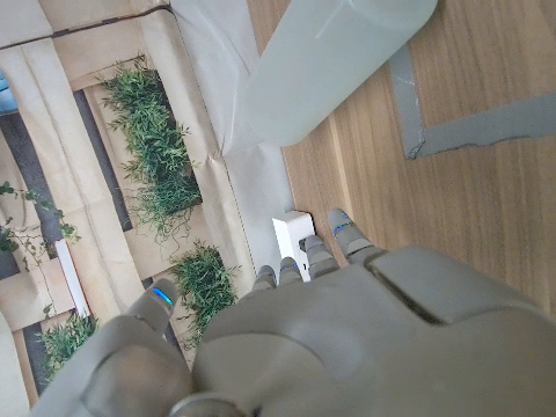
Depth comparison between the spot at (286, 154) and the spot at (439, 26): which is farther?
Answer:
Of the pair the spot at (286, 154) and the spot at (439, 26), the one farther out is the spot at (286, 154).
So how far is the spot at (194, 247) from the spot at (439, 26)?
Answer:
Measured in 3D, the distance from the spot at (194, 247) to the spot at (439, 26) is 0.378 metres.
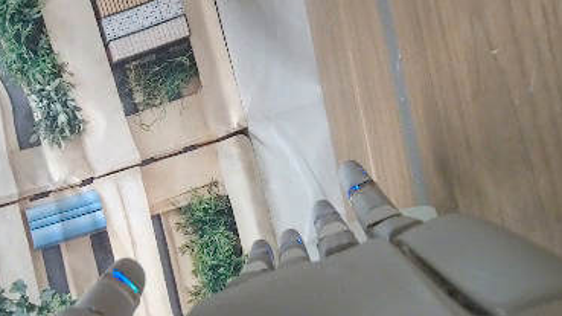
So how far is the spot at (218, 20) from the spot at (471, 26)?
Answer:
Measured in 3D, the distance from the spot at (218, 20) to the spot at (471, 26) is 0.412 metres.
